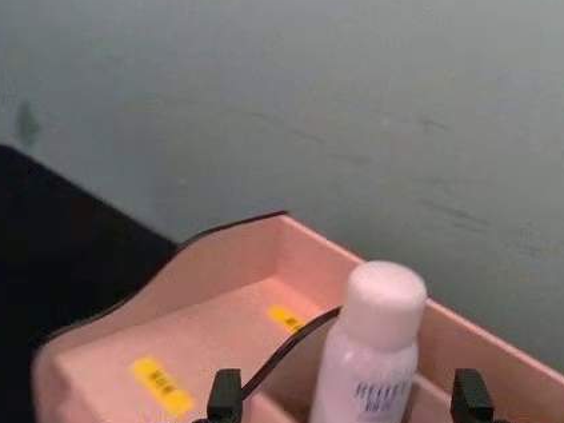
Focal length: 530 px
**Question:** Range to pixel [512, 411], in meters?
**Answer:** It's roughly 0.284 meters from the lens.

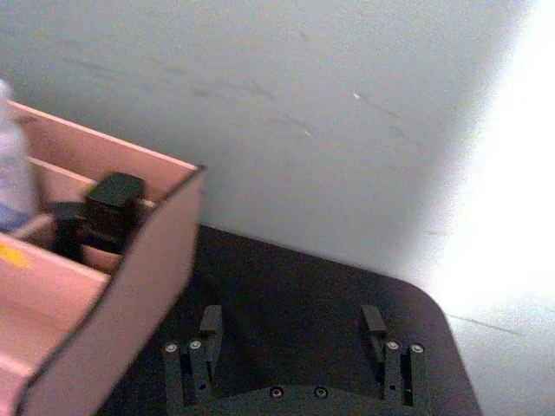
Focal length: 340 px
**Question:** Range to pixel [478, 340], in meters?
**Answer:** It's roughly 0.501 meters from the lens.

